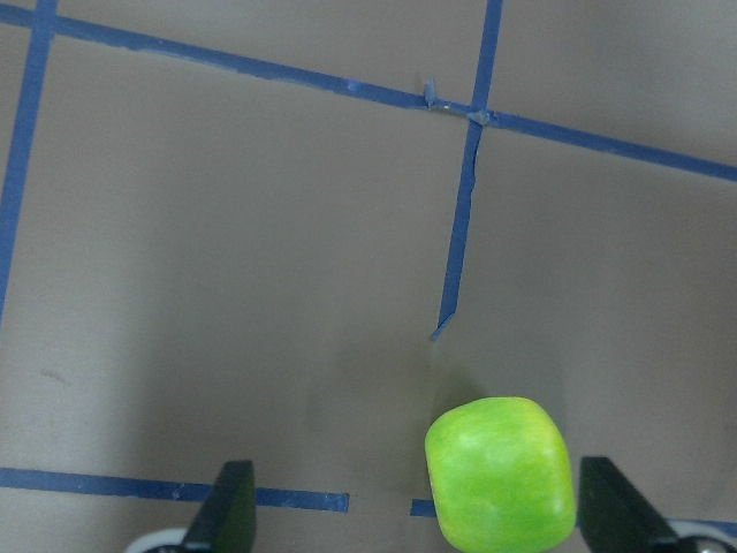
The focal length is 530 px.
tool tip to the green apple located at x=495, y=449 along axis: 3.9 in
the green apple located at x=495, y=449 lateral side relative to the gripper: right
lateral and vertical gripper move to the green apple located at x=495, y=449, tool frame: right: 1.9 in, down: 1.5 in
